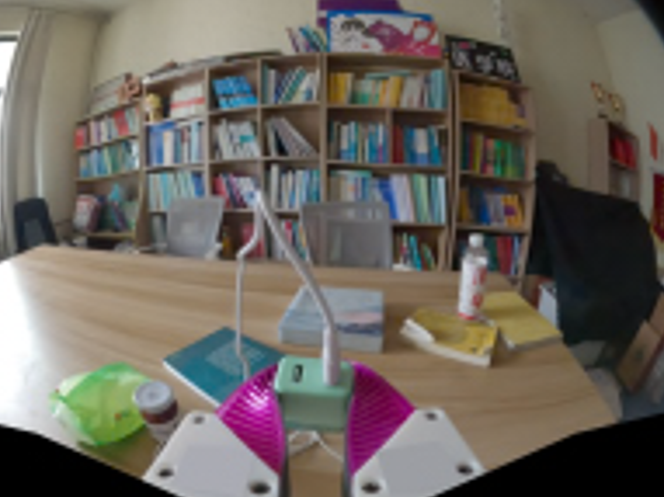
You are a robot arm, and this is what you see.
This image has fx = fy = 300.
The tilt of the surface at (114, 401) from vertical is 35 deg.
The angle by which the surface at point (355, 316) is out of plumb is 88 deg.
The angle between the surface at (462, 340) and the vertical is 88 deg.
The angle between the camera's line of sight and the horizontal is 17 deg.
